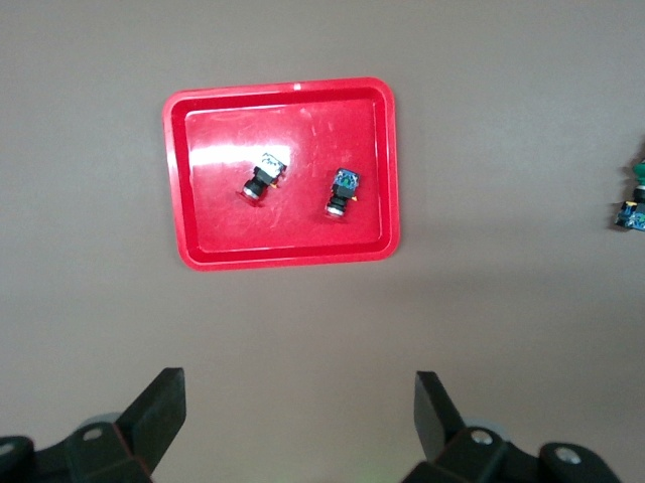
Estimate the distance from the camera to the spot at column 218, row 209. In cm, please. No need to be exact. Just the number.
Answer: 60
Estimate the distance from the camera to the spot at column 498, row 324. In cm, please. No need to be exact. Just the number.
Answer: 64
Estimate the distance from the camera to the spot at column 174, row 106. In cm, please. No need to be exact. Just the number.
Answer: 56
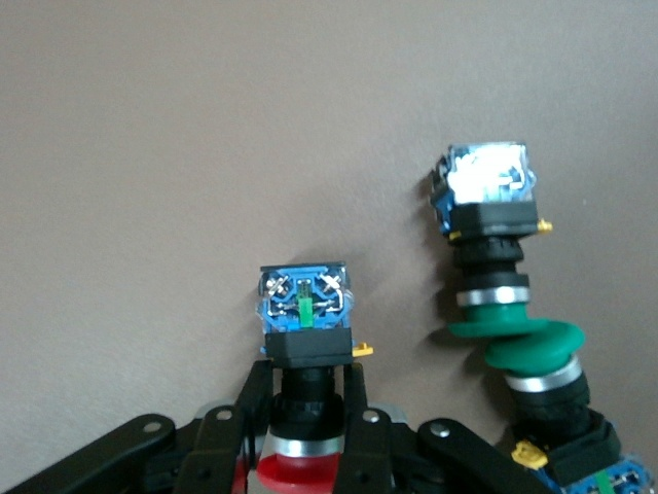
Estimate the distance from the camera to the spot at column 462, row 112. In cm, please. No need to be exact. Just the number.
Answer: 19
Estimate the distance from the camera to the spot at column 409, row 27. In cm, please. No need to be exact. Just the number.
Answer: 20
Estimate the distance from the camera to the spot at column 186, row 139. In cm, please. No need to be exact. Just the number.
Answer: 19
